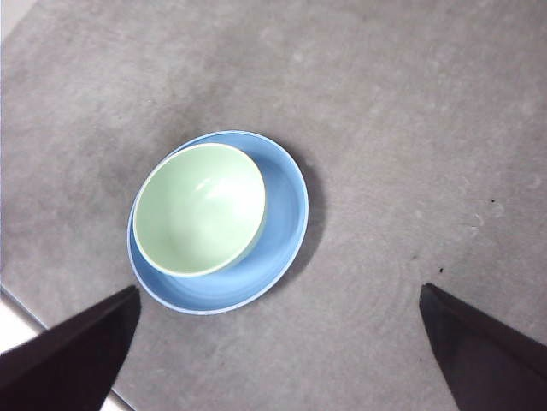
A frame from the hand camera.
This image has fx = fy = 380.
Q1. Give me the depth of the bowl seen at column 198, row 208. No need to be exact.
A1. 42 cm

Q2. How far is the fingertip position from the plate seen at column 286, row 206? No need to be exact.
A2. 28 cm

Q3. Side offset from my fingertips to the bowl seen at column 198, row 208? No need to be exact.
A3. 9 cm left

